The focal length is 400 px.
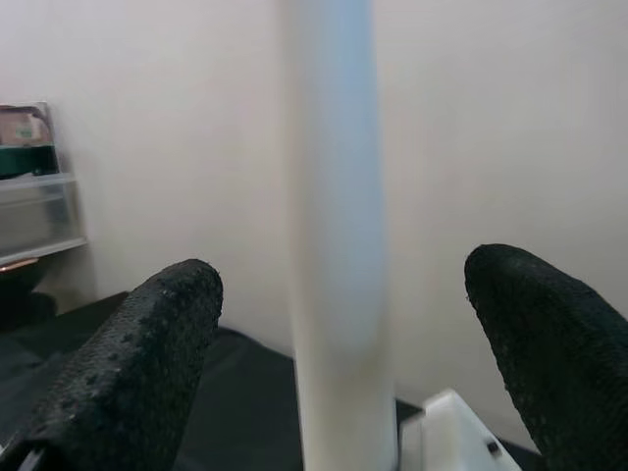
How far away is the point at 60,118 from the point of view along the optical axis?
39.34 inches

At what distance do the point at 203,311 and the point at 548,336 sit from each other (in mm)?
68

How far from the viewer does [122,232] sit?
89.4 cm

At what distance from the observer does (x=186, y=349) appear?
7.8 cm

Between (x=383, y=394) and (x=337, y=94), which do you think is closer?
(x=337, y=94)

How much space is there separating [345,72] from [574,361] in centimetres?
6.6

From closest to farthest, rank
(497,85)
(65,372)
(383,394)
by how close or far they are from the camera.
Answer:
(65,372) < (383,394) < (497,85)

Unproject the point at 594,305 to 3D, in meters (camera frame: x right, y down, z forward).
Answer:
(0.047, 0.012, 0.068)

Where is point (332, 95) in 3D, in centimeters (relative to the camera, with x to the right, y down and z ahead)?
(0.3, -2.8, 8.1)

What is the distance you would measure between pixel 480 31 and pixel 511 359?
0.403 m

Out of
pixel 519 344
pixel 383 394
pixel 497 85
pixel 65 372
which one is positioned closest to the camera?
pixel 65 372

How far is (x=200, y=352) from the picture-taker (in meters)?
0.086

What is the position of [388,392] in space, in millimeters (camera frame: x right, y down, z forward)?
(20, 44, 112)

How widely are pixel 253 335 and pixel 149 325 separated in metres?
0.631

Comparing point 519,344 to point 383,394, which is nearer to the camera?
point 519,344

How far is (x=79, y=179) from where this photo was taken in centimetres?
97.7

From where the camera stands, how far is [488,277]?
91 millimetres

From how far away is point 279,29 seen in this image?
0.079m

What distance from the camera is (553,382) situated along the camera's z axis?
0.070 m

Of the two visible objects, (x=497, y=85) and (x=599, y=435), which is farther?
(x=497, y=85)

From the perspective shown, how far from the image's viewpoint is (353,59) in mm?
80

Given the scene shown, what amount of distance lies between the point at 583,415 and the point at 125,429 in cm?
7.0

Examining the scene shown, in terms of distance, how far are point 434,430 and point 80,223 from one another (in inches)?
39.31
